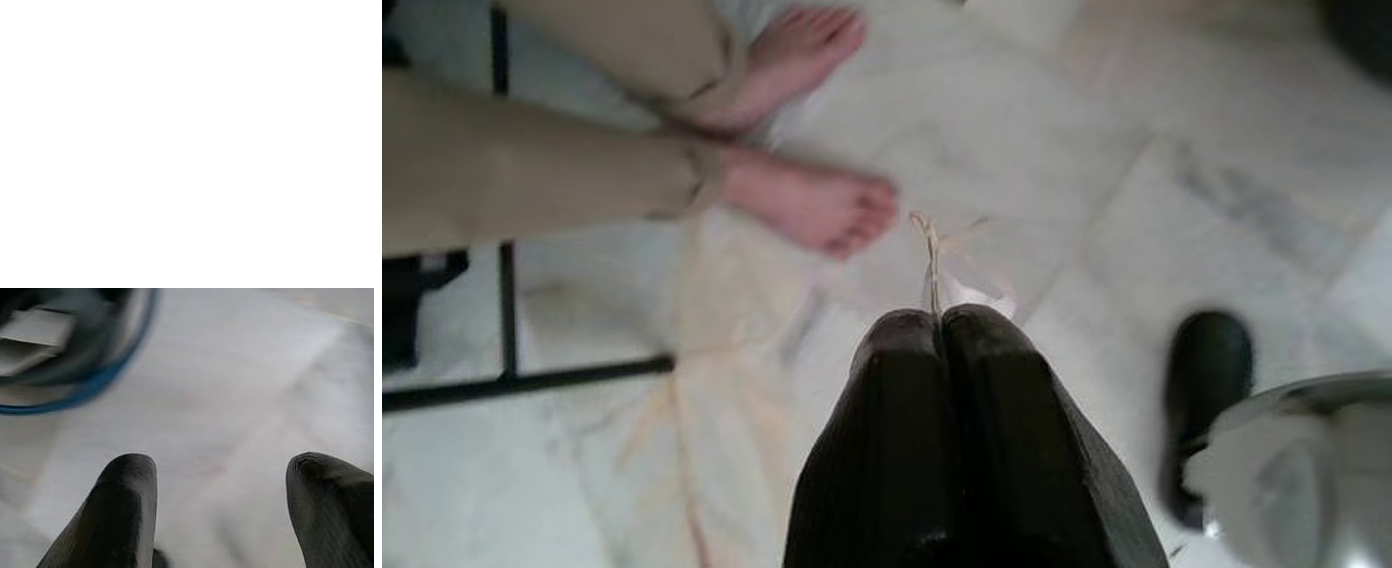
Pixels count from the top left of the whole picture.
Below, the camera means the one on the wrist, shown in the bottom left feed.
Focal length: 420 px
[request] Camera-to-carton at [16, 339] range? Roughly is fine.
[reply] 40 centimetres
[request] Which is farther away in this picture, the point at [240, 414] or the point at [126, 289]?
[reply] the point at [240, 414]
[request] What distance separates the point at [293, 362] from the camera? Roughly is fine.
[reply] 66 centimetres
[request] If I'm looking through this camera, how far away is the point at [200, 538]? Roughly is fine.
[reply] 62 centimetres
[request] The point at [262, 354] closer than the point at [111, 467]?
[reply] no
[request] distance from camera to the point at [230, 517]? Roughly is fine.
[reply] 63 centimetres
